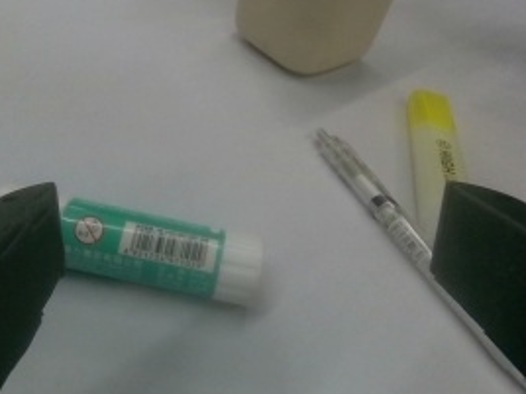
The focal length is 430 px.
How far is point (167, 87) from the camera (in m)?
0.256
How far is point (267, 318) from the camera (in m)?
0.159
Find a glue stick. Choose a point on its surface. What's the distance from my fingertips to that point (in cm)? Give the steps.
Where the fingertips would meet: pixel (242, 203), depth ≈ 11.4 cm
Glue stick: pixel (157, 251), depth ≈ 14.4 cm
Forward = object depth − fingertip depth = 14.4 − 11.4 = 3.0 cm
Right of the fingertips ≈ -2.6 cm
Down from the fingertips ≈ 1.9 cm
Distance = √(forward² + right² + down²) = √(3.0² + (-2.6)² + 1.9²) = 4.4 cm
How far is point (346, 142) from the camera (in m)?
0.242
